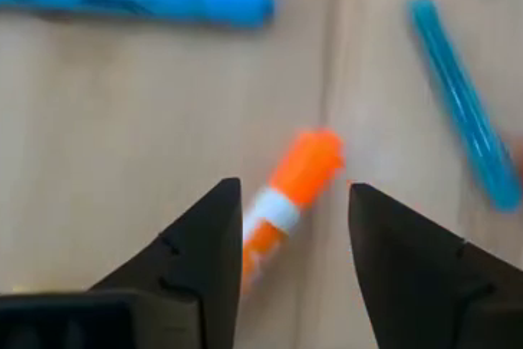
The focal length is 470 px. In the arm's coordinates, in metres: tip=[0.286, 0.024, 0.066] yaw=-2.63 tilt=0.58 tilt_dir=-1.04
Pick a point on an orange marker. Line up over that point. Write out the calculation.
Orange marker: at (283, 203)
Spot straight below the gripper: (291, 209)
Gap right in the image ≈ -0.002 m
Gap up in the image ≈ 0.002 m
Image right, in the arm's axes = (cos(yaw), sin(yaw)) = (cos(-2.63), sin(-2.63)) = (-0.872, -0.490)
Image up, in the arm's axes = (-sin(yaw), cos(yaw)) = (0.490, -0.872)
Move = gap right × image right + gap up × image up = -0.002 × (-0.872, -0.490) + 0.002 × (0.490, -0.872) = (0.003, -0.001) m
Goal = tip + move = (0.286, 0.024) + (0.003, -0.001) = (0.289, 0.023) m
Distance to move = √(0.003² + (-0.001)²) = 0.003 m
Lined up already (within 0.02 m)? 0.003 < 0.02, so yes
